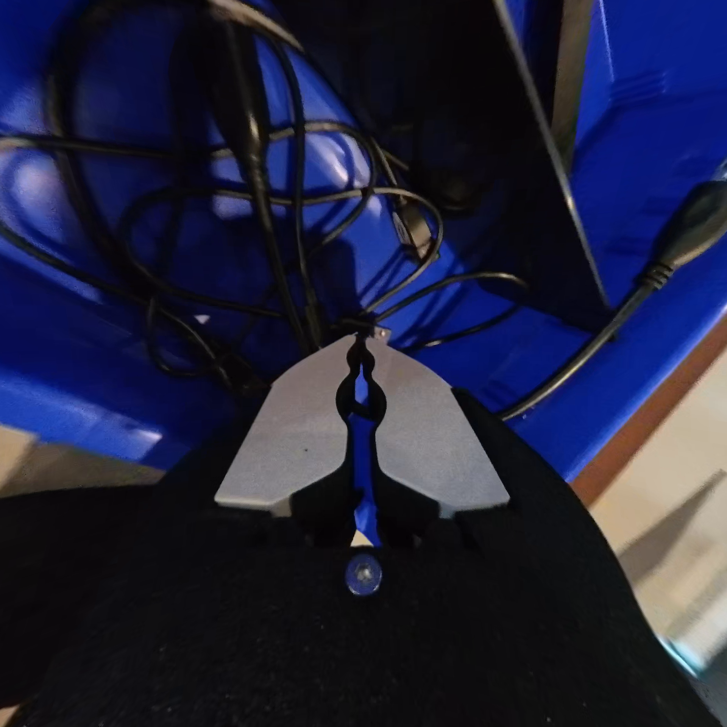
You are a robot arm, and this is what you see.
**Question:** Between the blue bin near (649, 118) and the point at (239, 251), what's closest to the camera?
**Answer:** the point at (239, 251)

**Question:** If you measured straight from the blue bin near (649, 118) to the black divider near (551, 157) with a ruler, what would you get, in centimeters?
**Answer:** 16.0cm

**Question:** From where this photo was taken, how far away is the black divider near (551, 157), in centimeters?
**Answer:** 7.6cm

